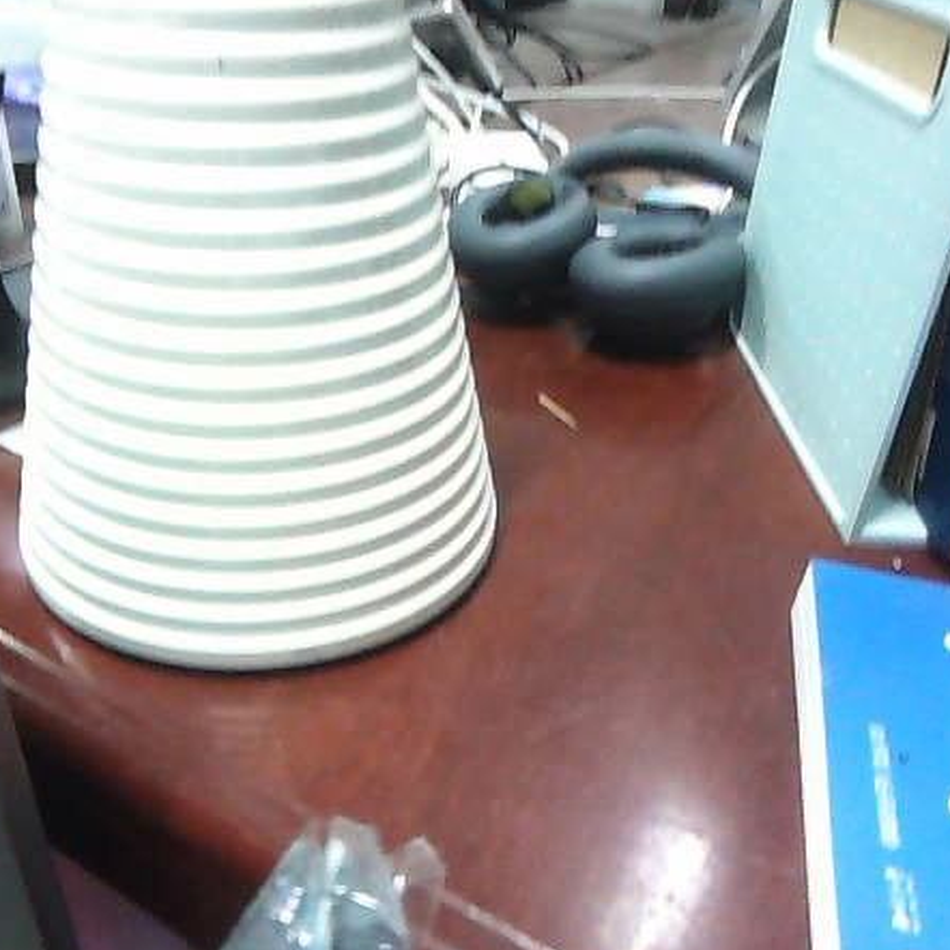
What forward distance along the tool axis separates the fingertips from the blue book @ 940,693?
Around 13.9 centimeters forward.
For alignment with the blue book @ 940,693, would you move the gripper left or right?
I'd say right.
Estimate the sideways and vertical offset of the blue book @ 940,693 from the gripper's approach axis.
Move 14.9 centimeters right and 9.4 centimeters down.
